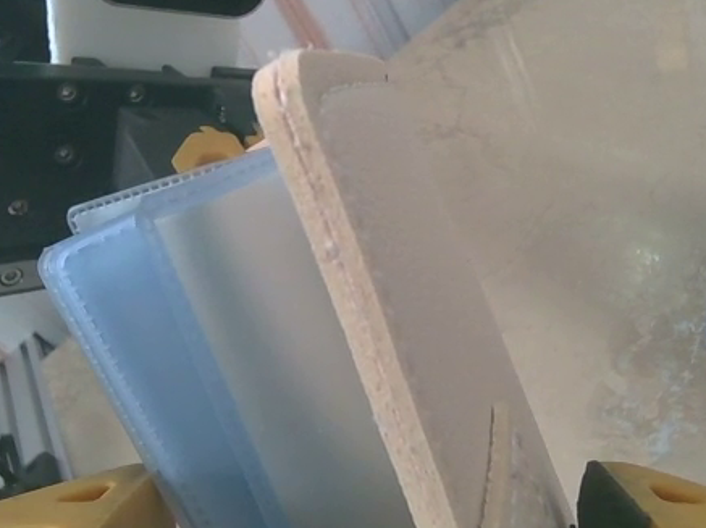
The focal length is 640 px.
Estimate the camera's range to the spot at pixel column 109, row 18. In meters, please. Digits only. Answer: 0.152
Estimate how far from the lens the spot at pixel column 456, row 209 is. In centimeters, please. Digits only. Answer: 52.4
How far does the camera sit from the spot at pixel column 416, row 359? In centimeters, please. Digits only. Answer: 7.0
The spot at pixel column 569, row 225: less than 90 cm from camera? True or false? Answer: True
